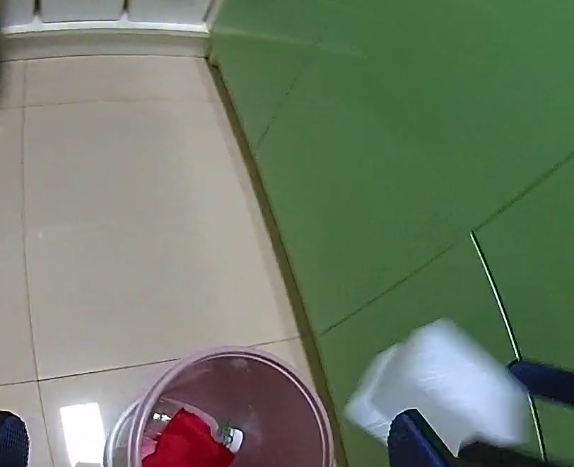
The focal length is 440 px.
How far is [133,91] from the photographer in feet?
2.988

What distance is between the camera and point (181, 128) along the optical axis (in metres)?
0.907

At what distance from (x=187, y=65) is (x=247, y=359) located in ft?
2.775

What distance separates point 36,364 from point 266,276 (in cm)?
43.4

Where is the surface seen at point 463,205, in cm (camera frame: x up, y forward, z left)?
(3.5, 44.6, -19.2)

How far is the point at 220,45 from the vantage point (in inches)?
37.99

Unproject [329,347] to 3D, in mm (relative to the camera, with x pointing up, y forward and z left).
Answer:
(-180, 683, -72)

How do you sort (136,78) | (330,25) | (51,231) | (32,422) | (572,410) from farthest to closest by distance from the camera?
(136,78) → (51,231) → (330,25) → (32,422) → (572,410)

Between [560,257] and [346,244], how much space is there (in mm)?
334

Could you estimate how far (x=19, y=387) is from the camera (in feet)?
1.724

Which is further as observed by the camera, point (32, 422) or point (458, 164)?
point (32, 422)

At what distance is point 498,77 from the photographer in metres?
0.385

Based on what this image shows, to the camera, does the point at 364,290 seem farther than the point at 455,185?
Yes

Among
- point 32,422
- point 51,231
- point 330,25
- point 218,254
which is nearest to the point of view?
point 32,422

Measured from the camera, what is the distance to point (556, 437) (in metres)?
0.331

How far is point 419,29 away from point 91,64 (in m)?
0.777

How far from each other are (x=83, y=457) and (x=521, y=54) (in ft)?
2.427

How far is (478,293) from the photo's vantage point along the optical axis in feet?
1.412

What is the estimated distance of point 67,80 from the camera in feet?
2.816

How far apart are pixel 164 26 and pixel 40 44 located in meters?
0.301

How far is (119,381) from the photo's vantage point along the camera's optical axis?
59.8 cm

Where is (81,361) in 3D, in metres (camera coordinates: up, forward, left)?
(-0.191, 0.588, 0.311)

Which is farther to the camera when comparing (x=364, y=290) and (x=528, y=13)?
(x=364, y=290)
